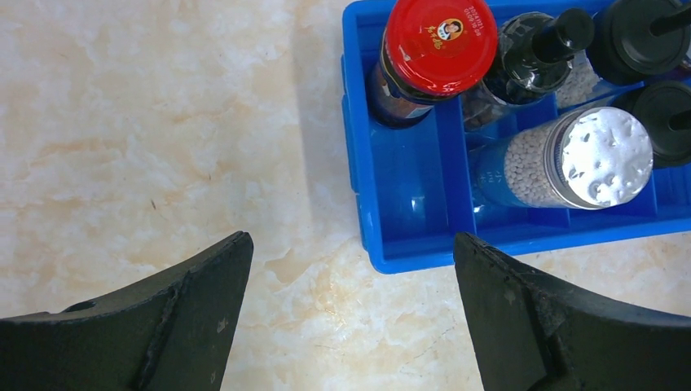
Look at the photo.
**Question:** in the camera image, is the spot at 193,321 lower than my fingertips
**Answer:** yes

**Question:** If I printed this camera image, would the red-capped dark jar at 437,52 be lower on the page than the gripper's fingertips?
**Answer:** no

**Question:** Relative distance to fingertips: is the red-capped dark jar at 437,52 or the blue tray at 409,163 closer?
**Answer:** red-capped dark jar

